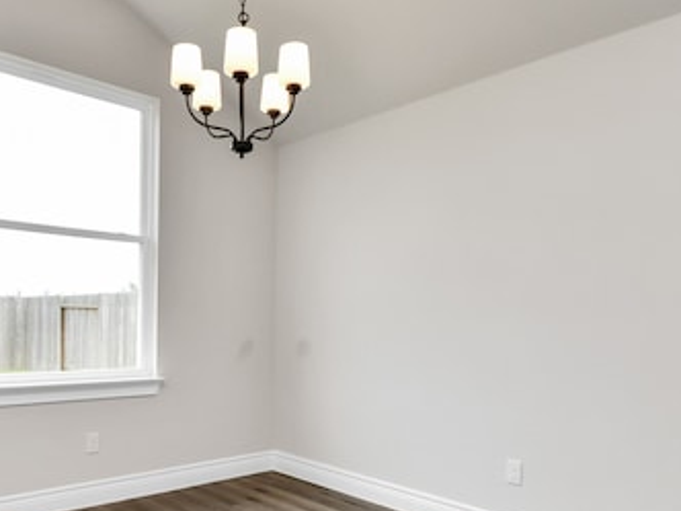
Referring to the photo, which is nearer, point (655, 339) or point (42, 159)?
point (655, 339)

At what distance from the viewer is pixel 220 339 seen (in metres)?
4.07

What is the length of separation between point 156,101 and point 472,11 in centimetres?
194

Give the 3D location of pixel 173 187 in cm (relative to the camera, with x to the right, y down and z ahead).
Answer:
(-112, -44, 389)

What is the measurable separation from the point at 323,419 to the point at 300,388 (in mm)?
295

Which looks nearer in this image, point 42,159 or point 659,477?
point 659,477

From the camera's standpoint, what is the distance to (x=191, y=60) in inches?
94.5

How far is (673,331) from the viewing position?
8.94 ft

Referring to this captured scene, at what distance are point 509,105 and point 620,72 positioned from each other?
0.53 meters

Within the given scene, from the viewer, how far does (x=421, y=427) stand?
11.5ft

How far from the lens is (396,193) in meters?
3.81

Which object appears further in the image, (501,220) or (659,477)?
(501,220)

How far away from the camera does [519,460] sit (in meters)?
3.10

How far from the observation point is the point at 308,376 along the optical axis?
13.7ft

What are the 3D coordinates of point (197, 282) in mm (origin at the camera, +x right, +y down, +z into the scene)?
(-983, 190, 3978)

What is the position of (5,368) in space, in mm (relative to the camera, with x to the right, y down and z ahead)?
(-1850, 620, 3027)

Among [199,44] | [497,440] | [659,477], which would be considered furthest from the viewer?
[199,44]

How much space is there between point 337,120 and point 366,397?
1.83m

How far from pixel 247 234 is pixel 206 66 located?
115cm

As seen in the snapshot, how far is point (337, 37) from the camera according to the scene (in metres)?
3.55

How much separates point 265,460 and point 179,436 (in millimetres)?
789

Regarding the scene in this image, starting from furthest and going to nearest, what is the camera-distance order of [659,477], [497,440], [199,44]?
[199,44] → [497,440] → [659,477]

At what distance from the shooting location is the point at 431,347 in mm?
3526
